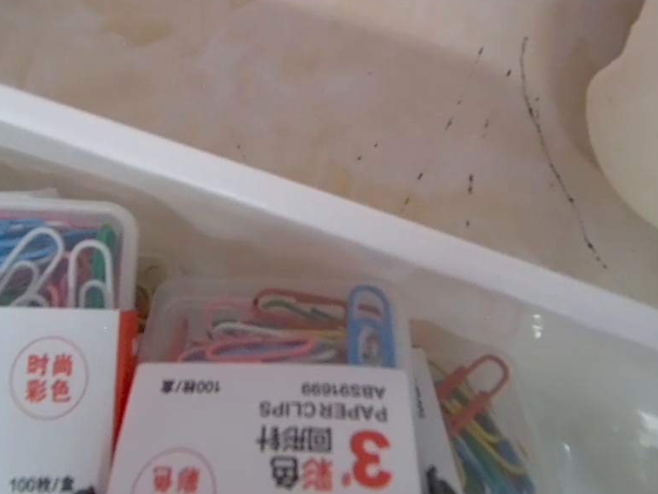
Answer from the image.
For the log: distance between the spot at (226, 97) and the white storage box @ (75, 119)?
Estimated: 7 centimetres.

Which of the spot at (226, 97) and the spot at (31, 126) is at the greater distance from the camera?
My answer is the spot at (226, 97).

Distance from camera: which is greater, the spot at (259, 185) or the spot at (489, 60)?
I'd go with the spot at (489, 60).

